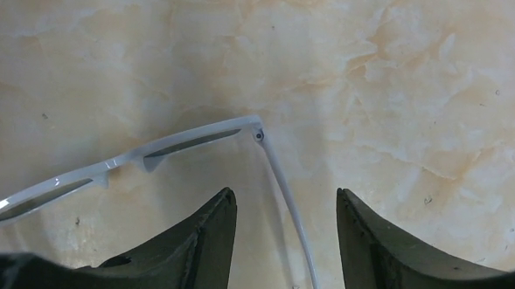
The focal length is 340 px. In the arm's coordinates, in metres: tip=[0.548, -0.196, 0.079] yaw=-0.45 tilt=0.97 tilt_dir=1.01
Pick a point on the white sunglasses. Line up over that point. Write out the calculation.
White sunglasses: at (130, 158)
Going straight down, the gripper lands at: (273, 195)
Error right in the image ≈ -0.080 m
Error up in the image ≈ 0.021 m
Image right, in the arm's axes = (cos(yaw), sin(yaw)) = (cos(-0.45), sin(-0.45)) = (0.900, -0.435)
Image up, in the arm's axes = (-sin(yaw), cos(yaw)) = (0.435, 0.900)
Move = error right * image right + error up * image up = -0.080 * (0.900, -0.435) + 0.021 * (0.435, 0.900) = (-0.063, 0.054) m
New position = tip + move = (0.548, -0.196) + (-0.063, 0.054) = (0.485, -0.142) m
Length of the move = sqrt((-0.063)^2 + 0.054^2) = 0.083 m
Lined up before the move (within 0.02 m)? 0.083 >= 0.02, so no
